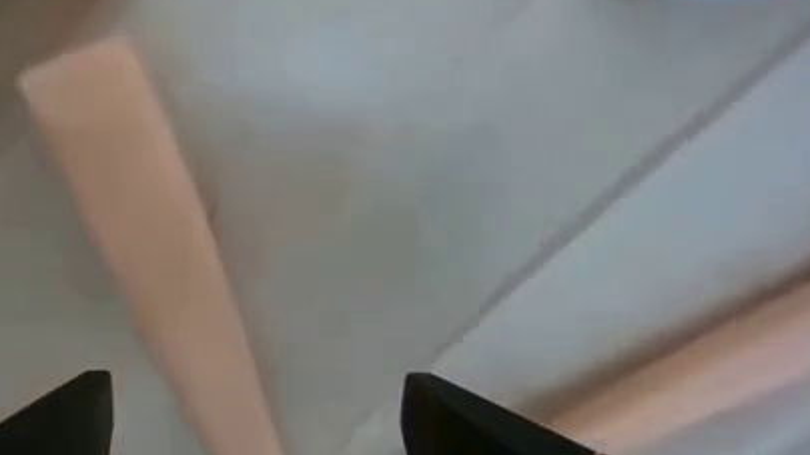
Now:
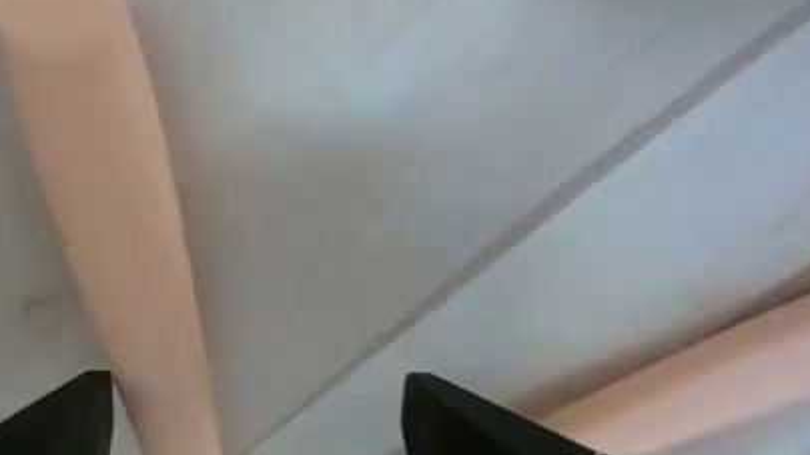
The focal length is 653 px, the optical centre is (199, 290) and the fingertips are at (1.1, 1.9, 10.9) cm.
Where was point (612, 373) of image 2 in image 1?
[647, 356]
